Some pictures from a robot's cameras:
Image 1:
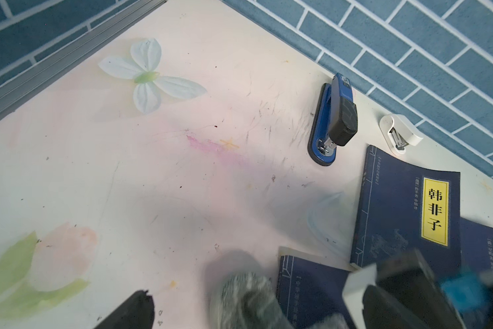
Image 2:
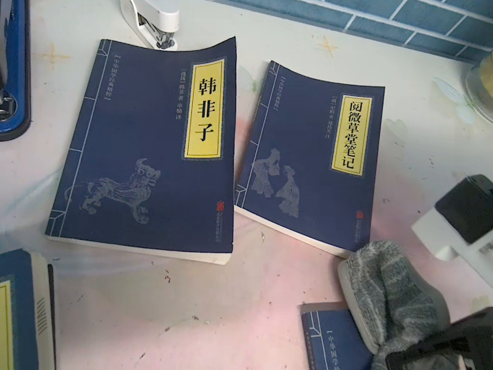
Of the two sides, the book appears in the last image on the left.
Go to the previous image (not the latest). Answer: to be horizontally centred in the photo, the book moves left.
